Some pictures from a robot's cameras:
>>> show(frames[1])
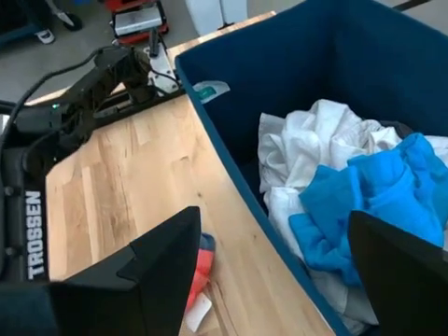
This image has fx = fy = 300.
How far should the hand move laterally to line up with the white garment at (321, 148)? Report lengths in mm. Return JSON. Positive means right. {"right_mm": 88}
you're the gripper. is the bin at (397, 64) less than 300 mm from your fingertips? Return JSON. {"value": false}
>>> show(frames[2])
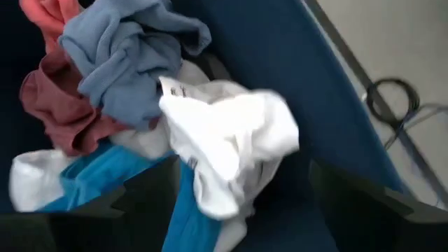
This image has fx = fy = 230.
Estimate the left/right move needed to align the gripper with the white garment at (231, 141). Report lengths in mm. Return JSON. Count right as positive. {"right_mm": -6}
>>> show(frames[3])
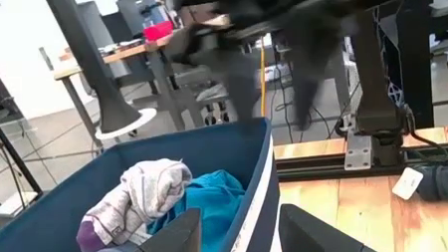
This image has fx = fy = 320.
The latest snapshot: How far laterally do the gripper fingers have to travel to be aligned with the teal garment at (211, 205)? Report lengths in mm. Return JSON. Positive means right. {"right_mm": -16}
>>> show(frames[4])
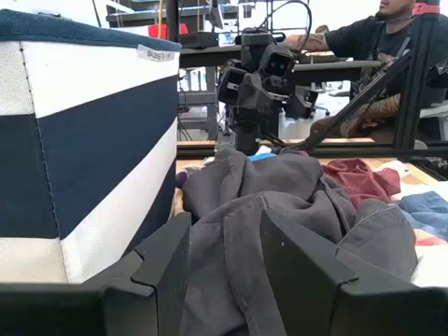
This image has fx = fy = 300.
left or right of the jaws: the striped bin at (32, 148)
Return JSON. {"value": "left"}
